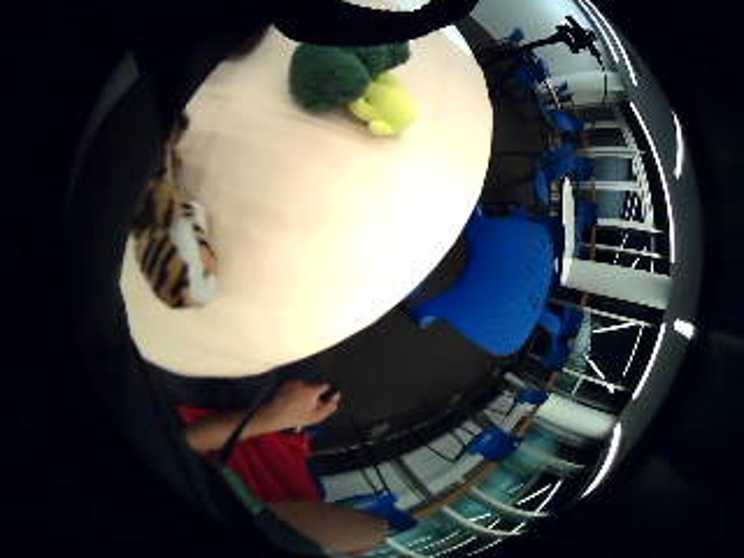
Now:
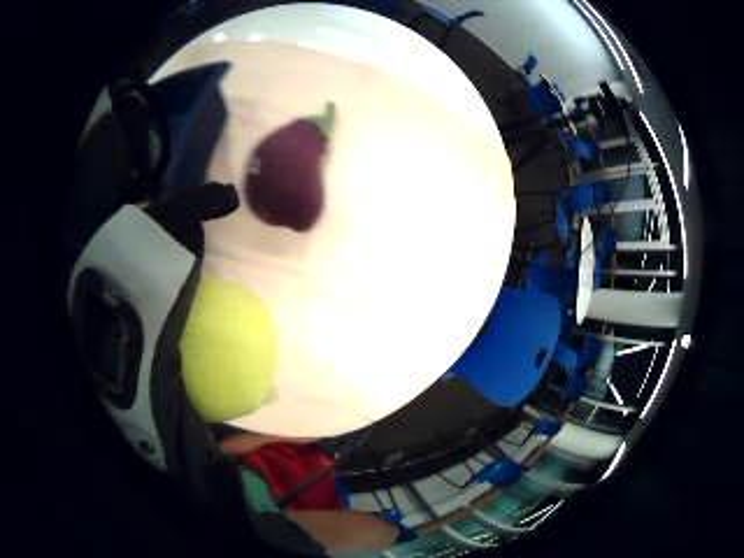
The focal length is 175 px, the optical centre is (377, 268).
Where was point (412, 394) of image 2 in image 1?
[373, 301]
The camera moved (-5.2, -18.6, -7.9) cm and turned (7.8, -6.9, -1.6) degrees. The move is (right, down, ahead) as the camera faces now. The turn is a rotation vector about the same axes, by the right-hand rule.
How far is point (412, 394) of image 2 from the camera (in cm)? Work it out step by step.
Match in image 1: (373, 301)
Lens distortion: too large to triangulate
Depth ≈ 31.6 cm
